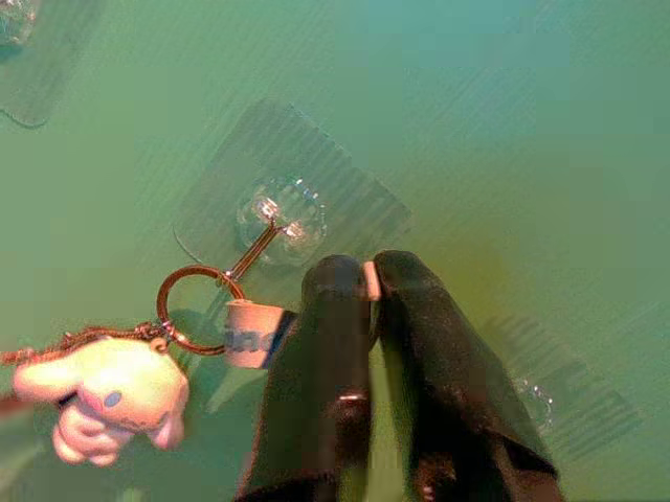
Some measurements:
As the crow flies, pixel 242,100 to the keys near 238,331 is 2.4 in.
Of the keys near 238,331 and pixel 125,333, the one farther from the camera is pixel 125,333.
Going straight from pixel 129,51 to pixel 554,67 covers 4.3 in.
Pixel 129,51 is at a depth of 4.5 in.
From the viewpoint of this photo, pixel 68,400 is 4.7 in away.
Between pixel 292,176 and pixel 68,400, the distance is 3.5 in.
